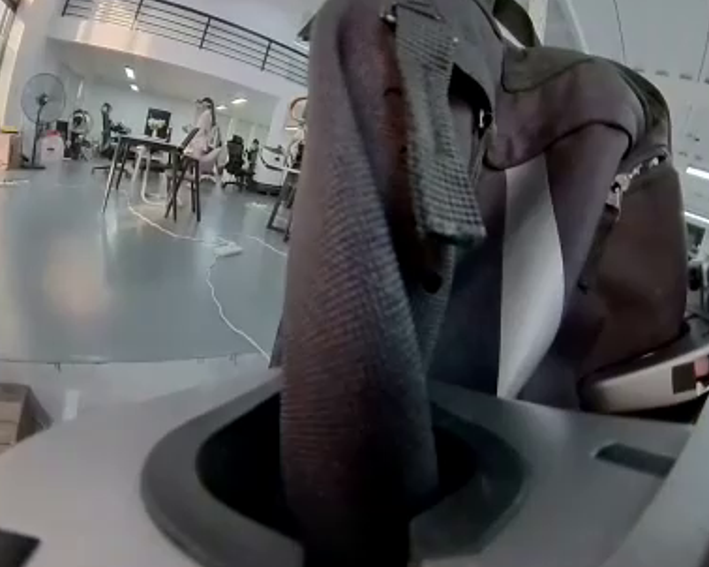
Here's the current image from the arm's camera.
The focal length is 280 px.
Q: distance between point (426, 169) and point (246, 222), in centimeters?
The distance is about 313.8 cm.
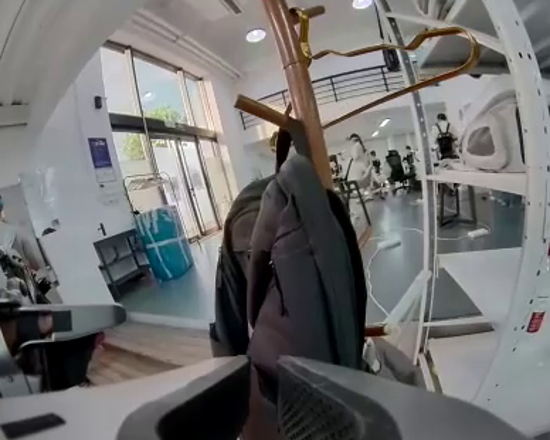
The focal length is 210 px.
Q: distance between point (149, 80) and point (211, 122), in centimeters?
The distance is about 190.7 cm.
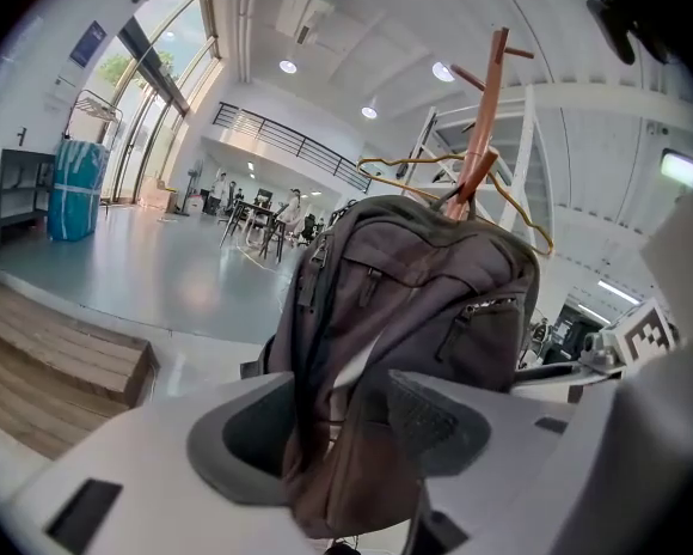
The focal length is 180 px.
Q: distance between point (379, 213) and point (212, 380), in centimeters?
The distance is about 116.6 cm.
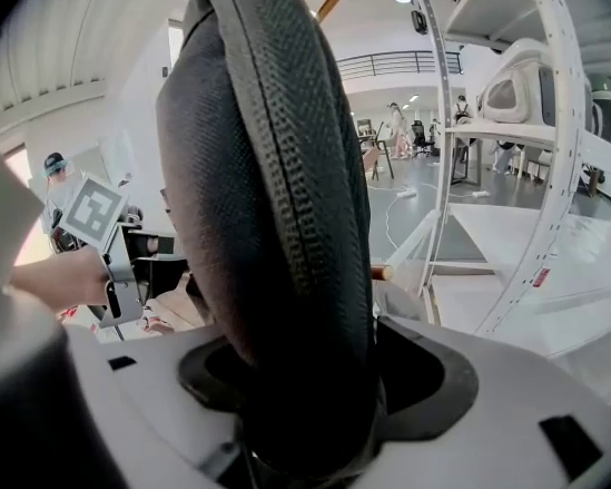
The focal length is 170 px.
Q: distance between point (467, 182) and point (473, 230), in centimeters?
The distance is about 222.7 cm.
